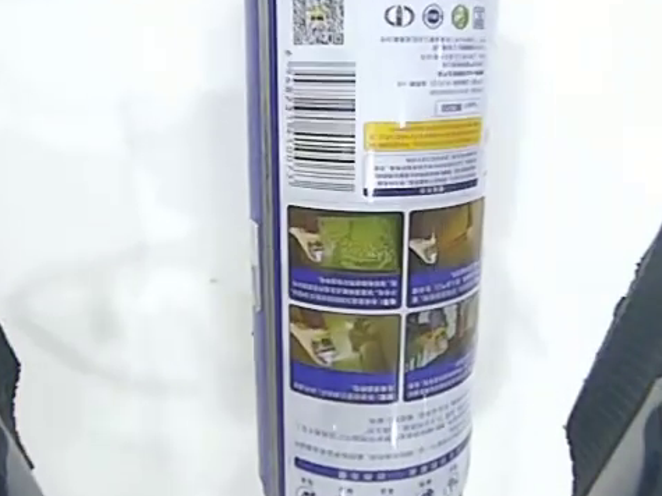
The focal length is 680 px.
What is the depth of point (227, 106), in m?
0.218
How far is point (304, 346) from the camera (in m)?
0.171
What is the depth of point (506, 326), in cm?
23.6
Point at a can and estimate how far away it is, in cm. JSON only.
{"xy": [364, 27], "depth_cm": 14.7}
